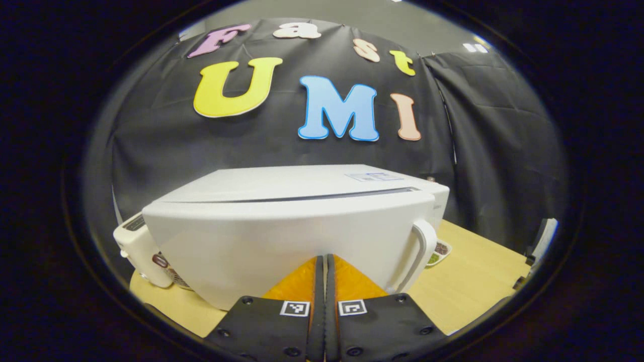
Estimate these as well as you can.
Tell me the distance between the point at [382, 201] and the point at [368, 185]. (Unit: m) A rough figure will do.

~0.07 m

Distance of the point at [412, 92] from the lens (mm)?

I'd say 725 mm.

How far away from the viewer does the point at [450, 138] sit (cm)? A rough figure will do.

84 cm from the camera.

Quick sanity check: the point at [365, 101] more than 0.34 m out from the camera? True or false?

true

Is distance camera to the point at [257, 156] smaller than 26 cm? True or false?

false

